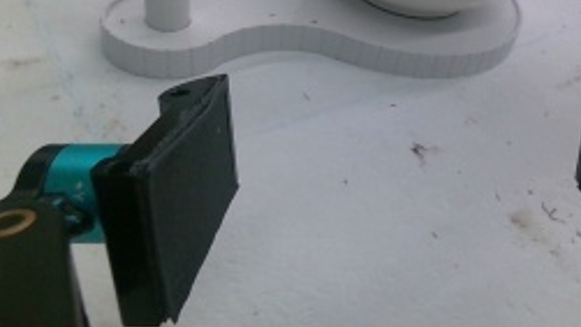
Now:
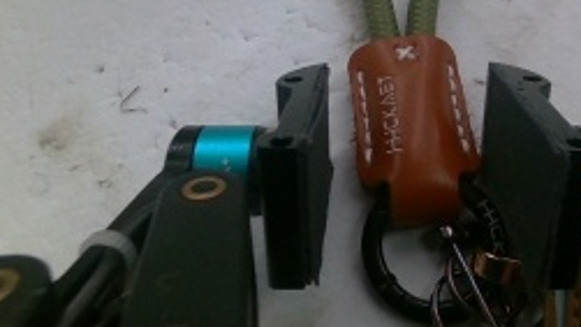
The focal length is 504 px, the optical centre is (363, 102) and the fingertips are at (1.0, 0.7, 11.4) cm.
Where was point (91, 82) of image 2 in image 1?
[528, 197]
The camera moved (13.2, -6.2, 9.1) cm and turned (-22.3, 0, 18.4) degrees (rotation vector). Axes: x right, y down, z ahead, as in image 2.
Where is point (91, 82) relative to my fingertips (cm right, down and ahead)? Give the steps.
Same point in image 1: (528, 197)
Lens distortion: small
With the camera's turn undone = (528, 197) rotated by (22.3, 0, -18.4) degrees = (522, -57)
Parallax in x = 522 - 91 = 431 px
Pixels from centre = 522 - 363 = 159 px
Depth = (focal length × move right - pixels from centre × move ahead) / parallax = (504 × 13.2 - 159 × 9.1) / 431 = (6652.8 - 1446.9) / 431 = 5205.9 / 431 = 12.1 cm
Right of the camera = (x - centre x) × depth / focal length = (91 - 363) × 12.1 / 504 = -6.5 cm
Down from the camera = (y - centre y) × depth / focal length = (82 - 102) × 12.1 / 504 = -0.5 cm
From the fingertips = (right, down, depth) - fingertips = (-6.5, -0.5, 12.1) - (1.0, 0.7, 11.4) = (-7.5, -1.2, 0.7) cm
Between the fingers? no
